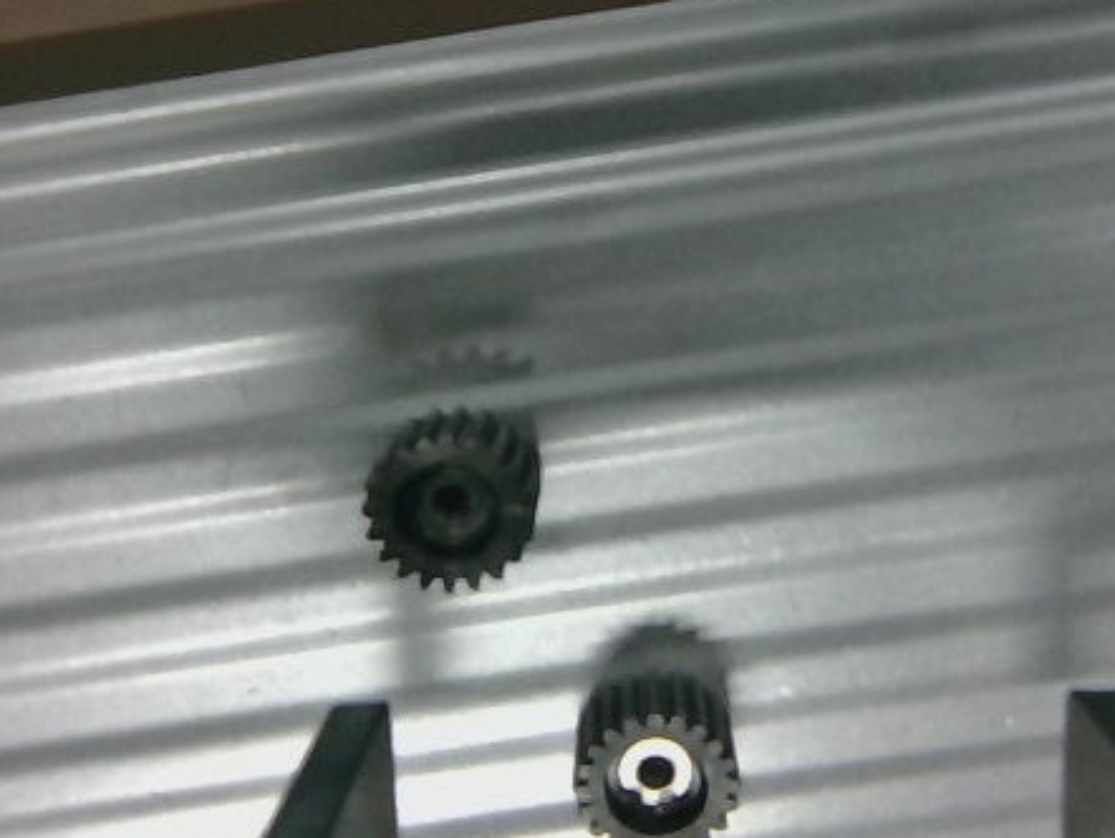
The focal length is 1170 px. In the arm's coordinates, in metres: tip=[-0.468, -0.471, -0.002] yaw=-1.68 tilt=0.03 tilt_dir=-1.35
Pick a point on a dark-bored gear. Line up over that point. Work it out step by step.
Dark-bored gear: pixel (450, 498)
Spot straight below the gripper: (722, 730)
Offset right in the picture: about -0.034 m
Offset up in the picture: about 0.036 m
Picture right, in the arm's axes = (cos(yaw), sin(yaw)) = (cos(-1.68), sin(-1.68)) = (-0.109, -0.994)
Picture up, in the arm's axes = (-sin(yaw), cos(yaw)) = (0.994, -0.109)
Move = offset right * picture right + offset up * picture up = -0.034 * (-0.109, -0.994) + 0.036 * (0.994, -0.109) = (0.039, 0.030) m
Target = tip + move = (-0.468, -0.471) + (0.039, 0.030) = (-0.429, -0.441) m
Length of the move = sqrt(0.039^2 + 0.030^2) = 0.049 m
Lined up already (within 0.02 m)? 0.049 >= 0.02, so no
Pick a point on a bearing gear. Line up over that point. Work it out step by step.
Bearing gear: pixel (657, 776)
Spot straight below the gripper: (722, 730)
Offset right in the picture: about -0.009 m
Offset up in the picture: about -0.001 m
Picture right, in the arm's axes = (cos(yaw), sin(yaw)) = (cos(-1.68), sin(-1.68)) = (-0.109, -0.994)
Picture up, in the arm's axes = (-sin(yaw), cos(yaw)) = (0.994, -0.109)
Move = offset right * picture right + offset up * picture up = -0.009 * (-0.109, -0.994) + (-0.001) * (0.994, -0.109) = (0.000, 0.009) m
Target = tip + move = (-0.468, -0.471) + (0.000, 0.009) = (-0.468, -0.462) m
Length of the move = sqrt(0.000^2 + 0.009^2) = 0.009 m
Lined up already (within 0.02 m)? 0.009 < 0.02, so yes
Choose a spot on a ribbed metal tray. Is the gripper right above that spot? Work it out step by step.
Ribbed metal tray: pixel (959, 208)
Spot straight below the gripper: (722, 730)
Offset right in the picture: about 0.030 m
Offset up in the picture: about 0.071 m
Picture right, in the arm's axes = (cos(yaw), sin(yaw)) = (cos(-1.68), sin(-1.68)) = (-0.109, -0.994)
Picture up, in the arm's axes = (-sin(yaw), cos(yaw)) = (0.994, -0.109)
Move = offset right * picture right + offset up * picture up = 0.030 * (-0.109, -0.994) + 0.071 * (0.994, -0.109) = (0.067, -0.038) m
Target = tip + move = (-0.468, -0.471) + (0.067, -0.038) = (-0.401, -0.509) m
Length of the move = sqrt(0.067^2 + (-0.038)^2) = 0.077 m
Lined up (within 0.02 m)? 0.077 >= 0.02, so no
